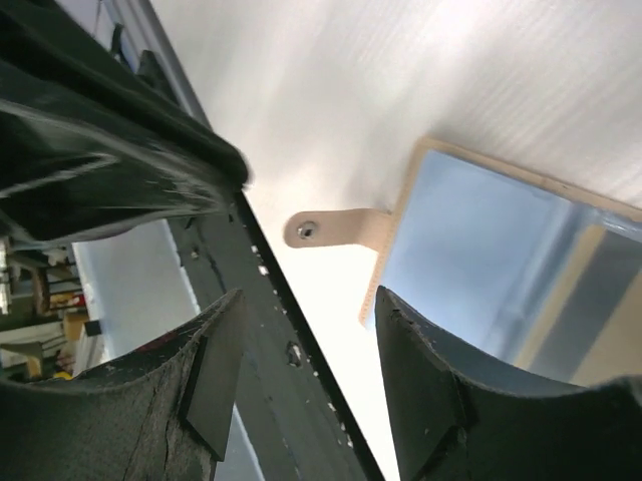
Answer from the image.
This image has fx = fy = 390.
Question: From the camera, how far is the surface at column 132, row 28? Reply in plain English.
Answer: From the lens, the surface at column 132, row 28 is about 0.451 meters away.

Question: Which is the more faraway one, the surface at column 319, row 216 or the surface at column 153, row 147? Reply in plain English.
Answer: Between the surface at column 319, row 216 and the surface at column 153, row 147, the greater distance from the camera belongs to the surface at column 319, row 216.

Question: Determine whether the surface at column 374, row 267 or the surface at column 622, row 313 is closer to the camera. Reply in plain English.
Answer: When the surface at column 374, row 267 and the surface at column 622, row 313 are compared by distance to the camera, the closer is the surface at column 622, row 313.

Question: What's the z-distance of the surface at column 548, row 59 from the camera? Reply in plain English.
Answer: From the lens, the surface at column 548, row 59 is about 0.140 meters away.

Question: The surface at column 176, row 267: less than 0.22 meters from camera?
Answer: no

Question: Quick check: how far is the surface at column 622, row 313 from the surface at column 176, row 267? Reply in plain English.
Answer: The actual distance between the surface at column 622, row 313 and the surface at column 176, row 267 is close to 0.378 meters.

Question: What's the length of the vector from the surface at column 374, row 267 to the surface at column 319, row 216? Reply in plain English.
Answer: Measured in 3D, the distance from the surface at column 374, row 267 to the surface at column 319, row 216 is 0.045 meters.

